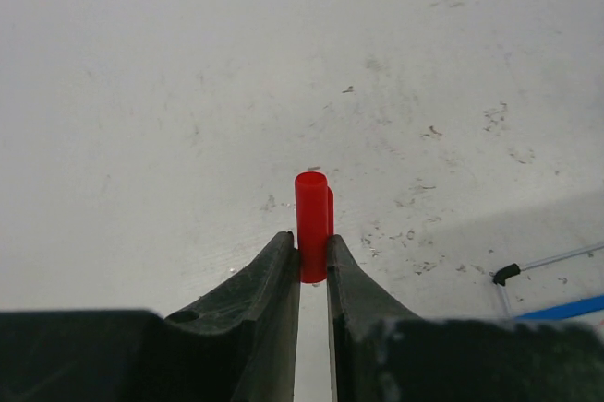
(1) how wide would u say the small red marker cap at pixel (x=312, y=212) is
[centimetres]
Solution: 1.3 centimetres
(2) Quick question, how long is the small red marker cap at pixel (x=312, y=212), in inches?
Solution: 1.6 inches
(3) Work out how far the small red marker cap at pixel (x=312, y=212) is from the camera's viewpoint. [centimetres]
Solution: 13.5 centimetres
